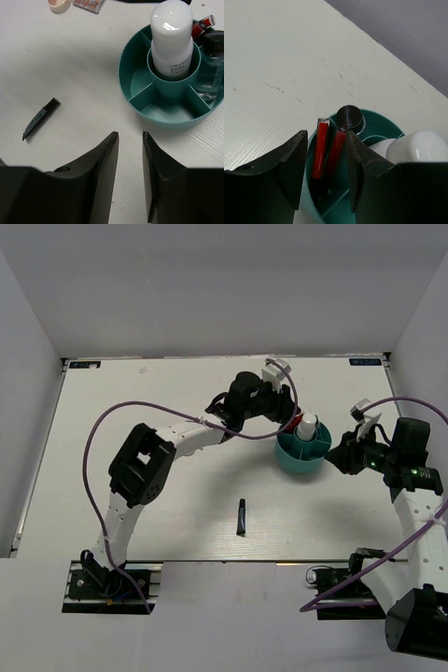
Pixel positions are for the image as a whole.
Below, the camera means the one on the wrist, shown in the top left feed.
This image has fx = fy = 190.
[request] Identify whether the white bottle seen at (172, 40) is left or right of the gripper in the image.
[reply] right
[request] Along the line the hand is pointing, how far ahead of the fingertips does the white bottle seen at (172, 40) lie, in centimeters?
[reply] 6.8cm
